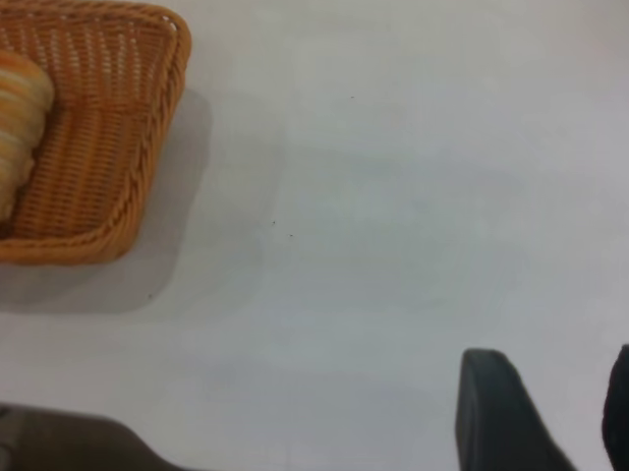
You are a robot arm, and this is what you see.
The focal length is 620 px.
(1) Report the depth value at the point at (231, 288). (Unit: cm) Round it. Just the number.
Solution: 44
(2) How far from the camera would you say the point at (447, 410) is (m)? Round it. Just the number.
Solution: 0.41
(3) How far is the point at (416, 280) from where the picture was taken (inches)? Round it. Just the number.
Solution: 18
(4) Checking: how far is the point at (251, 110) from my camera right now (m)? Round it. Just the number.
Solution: 0.51
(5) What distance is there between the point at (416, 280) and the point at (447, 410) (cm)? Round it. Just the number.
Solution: 9
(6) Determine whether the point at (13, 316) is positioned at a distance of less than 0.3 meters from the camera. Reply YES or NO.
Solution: NO
